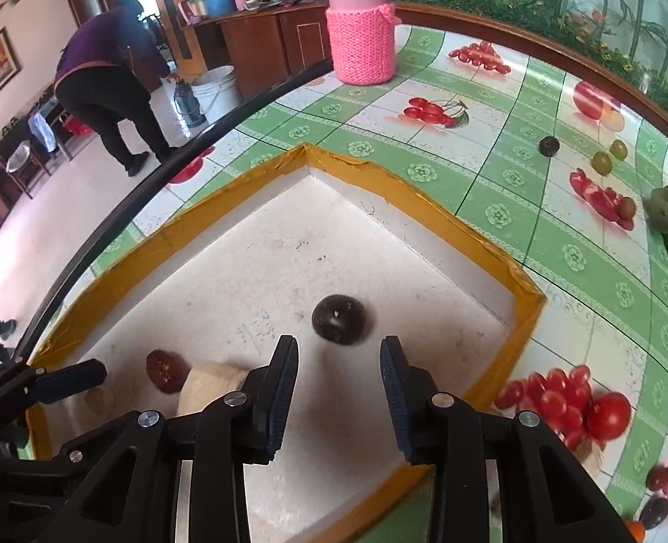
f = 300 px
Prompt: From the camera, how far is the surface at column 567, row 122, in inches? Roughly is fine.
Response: 10

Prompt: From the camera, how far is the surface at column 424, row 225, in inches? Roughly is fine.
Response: 6

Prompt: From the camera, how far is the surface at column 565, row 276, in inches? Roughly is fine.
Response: 6

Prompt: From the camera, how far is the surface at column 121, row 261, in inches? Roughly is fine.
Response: 6

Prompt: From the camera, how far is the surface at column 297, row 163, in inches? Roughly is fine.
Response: 8

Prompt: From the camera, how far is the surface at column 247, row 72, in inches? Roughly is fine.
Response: 49

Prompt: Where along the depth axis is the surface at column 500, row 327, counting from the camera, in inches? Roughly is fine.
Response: 6

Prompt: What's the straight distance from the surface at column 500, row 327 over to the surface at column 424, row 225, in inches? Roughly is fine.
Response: 3

